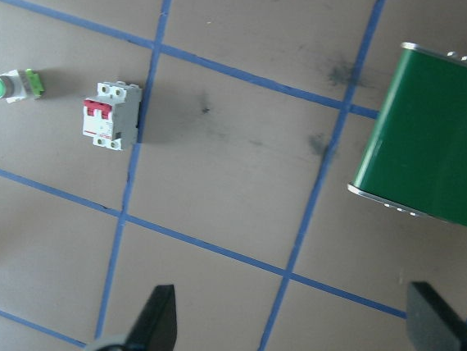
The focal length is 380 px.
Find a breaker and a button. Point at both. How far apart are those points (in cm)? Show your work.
Breaker: at (113, 114), depth ≈ 43.2 cm
Button: at (15, 86), depth ≈ 46.8 cm
Gap across the image ≈ 14.2 cm
Depth gap = 46.8 - 43.2 = 3.6 cm
Distance = √(gap across the image² + depth gap²) = √(14.2² + 3.6²) = 14.6 cm
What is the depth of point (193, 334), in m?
0.558
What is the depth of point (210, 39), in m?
0.461
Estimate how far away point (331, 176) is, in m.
0.476
